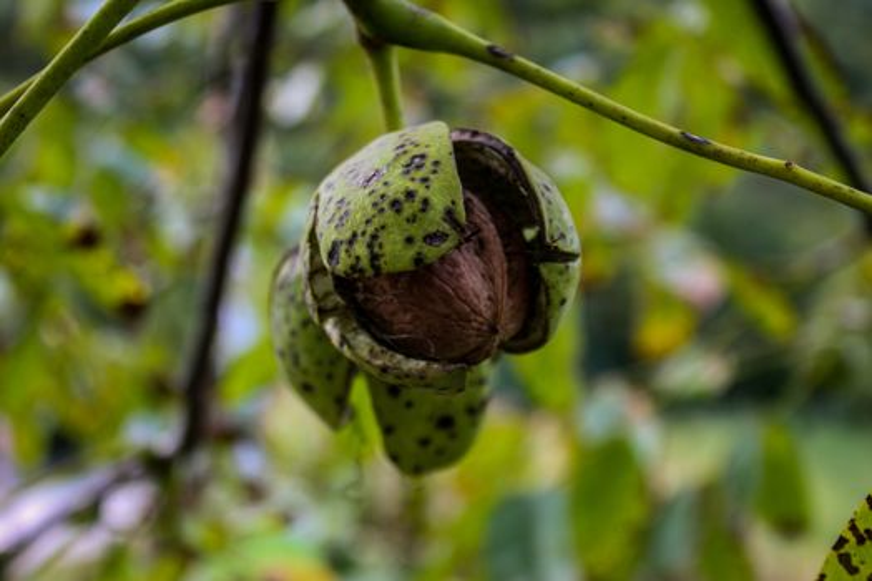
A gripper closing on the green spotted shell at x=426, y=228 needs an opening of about five centimetres.
